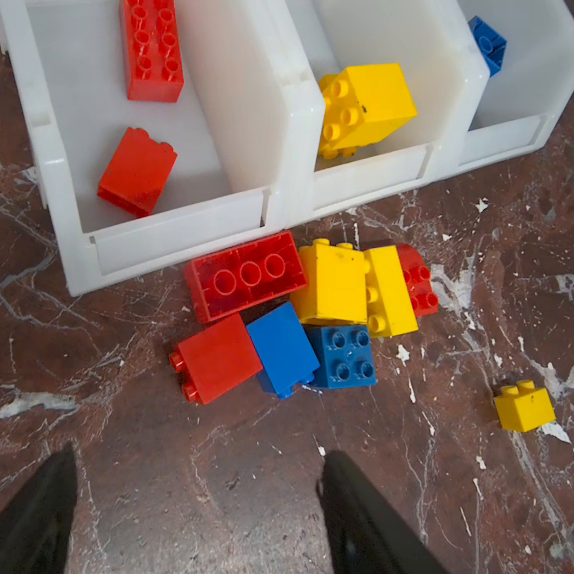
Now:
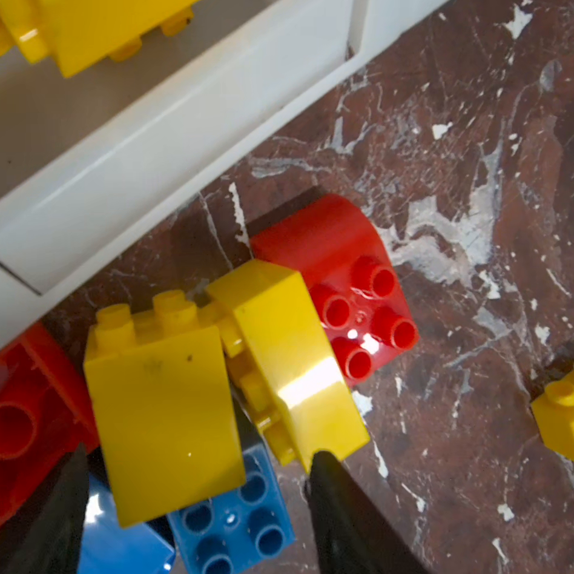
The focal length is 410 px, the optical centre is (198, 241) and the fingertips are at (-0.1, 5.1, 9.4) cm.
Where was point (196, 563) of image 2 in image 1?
[332, 366]
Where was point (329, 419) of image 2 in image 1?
[403, 315]
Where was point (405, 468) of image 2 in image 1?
[424, 403]
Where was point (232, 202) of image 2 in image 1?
[354, 230]
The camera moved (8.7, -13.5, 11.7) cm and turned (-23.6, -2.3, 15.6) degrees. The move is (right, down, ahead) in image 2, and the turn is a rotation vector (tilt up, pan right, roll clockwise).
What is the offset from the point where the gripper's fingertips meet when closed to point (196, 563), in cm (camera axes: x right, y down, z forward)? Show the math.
In image 1: (332, 366)
Lens distortion: small
With the camera's turn undone = (332, 366) rotated by (23.6, 2.3, -15.6) degrees = (353, 153)
Disparity in y = 153 − 563 = -410 px
Pixels from centre = 153 − 241 = -88 px
Depth = (focal length × move down − pixels from centre × move ahead) ÷ disparity = (410 × (-13.5) − (-88) × 11.7) ÷ (-410) = (-5535 − (-1029.6)) ÷ (-410) = -4505.4 ÷ (-410) = 11.0 cm
Right of the camera ≈ -0.1 cm
Down from the camera ≈ 8.1 cm
Offset = (right, down, depth) − fingertips = (-0.1, 8.1, 11.0) − (-0.1, 5.1, 9.4) = (0.0, 3.0, 1.6) cm
Would closing now pinch that exact spot? no
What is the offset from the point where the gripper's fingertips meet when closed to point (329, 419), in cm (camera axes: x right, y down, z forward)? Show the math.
In image 1: (403, 315)
Lens distortion: small
With the camera's turn undone = (403, 315) rotated by (23.6, 2.3, -15.6) degrees = (422, 80)
Disparity in y = 80 − 419 = -339 px
Pixels from centre = 80 − 241 = -161 px
Depth = (focal length × move down − pixels from centre × move ahead) ÷ disparity = (410 × (-13.5) − (-161) × 11.7) ÷ (-339) = (-5535 − (-1883.7)) ÷ (-339) = -3651.3 ÷ (-339) = 10.8 cm
Right of the camera ≈ 3.5 cm
Down from the camera ≈ 4.4 cm
Offset = (right, down, depth) − fingertips = (3.5, 4.4, 10.8) − (-0.1, 5.1, 9.4) = (3.6, -0.7, 1.4) cm
Would closing now pinch that exact spot? no
